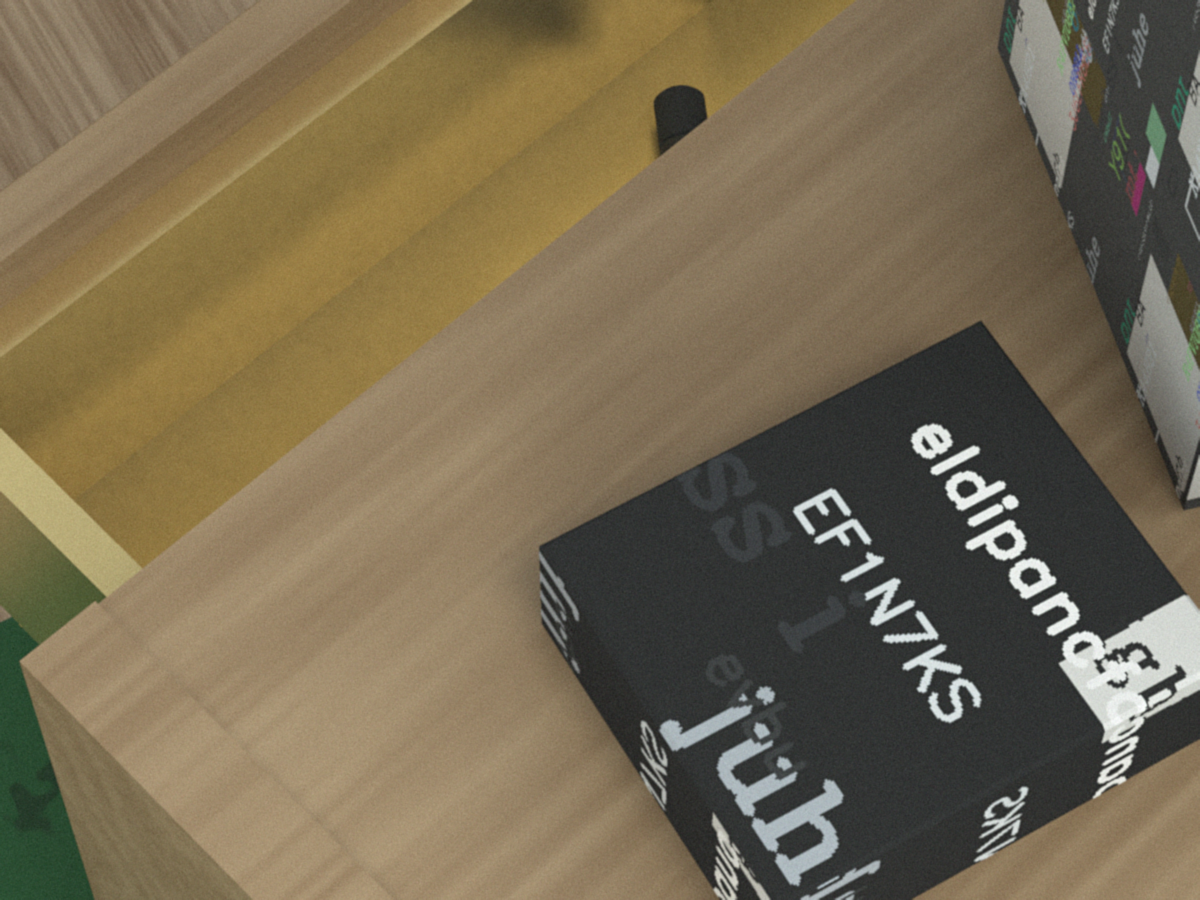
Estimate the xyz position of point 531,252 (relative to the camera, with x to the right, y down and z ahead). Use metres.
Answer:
(-0.014, -0.040, 0.724)

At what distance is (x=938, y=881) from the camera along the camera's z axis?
0.553m

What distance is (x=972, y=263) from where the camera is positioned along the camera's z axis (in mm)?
613

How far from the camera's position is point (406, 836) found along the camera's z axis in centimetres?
55.9

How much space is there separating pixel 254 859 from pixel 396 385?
89 mm

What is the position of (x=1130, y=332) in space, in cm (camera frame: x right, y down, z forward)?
(8.8, -2.0, 59.4)

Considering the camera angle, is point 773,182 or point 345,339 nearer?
point 773,182

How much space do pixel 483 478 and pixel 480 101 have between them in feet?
0.458

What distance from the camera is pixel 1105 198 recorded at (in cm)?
59.0

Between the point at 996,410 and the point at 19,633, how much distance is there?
0.315 m

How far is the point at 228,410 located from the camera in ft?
2.316

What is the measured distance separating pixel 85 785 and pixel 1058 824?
162 millimetres

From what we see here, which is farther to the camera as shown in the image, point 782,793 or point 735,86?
point 735,86

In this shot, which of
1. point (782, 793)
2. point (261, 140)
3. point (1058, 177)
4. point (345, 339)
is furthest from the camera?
point (345, 339)

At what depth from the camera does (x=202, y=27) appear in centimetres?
204.6

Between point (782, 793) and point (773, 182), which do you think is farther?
point (773, 182)

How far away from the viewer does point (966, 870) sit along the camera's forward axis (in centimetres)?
55.6

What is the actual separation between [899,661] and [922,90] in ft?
0.427

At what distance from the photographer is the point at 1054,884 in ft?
1.821

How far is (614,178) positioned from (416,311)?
0.168 ft

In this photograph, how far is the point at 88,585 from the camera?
2.039 feet

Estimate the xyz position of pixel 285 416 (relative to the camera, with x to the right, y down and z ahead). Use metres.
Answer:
(-0.062, -0.007, 0.705)

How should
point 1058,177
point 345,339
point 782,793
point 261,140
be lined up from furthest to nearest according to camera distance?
point 345,339, point 261,140, point 1058,177, point 782,793
